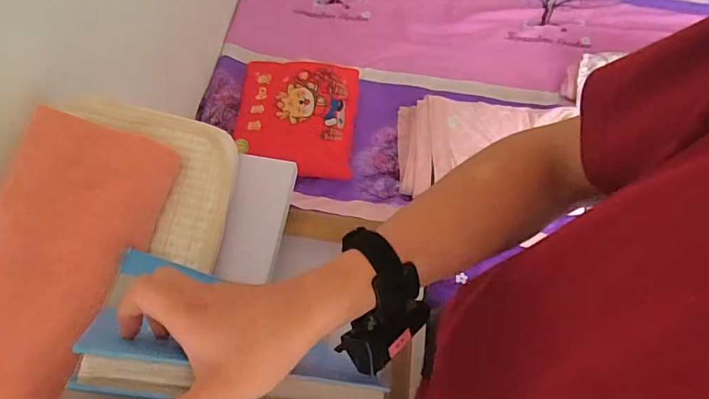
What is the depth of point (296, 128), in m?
1.147
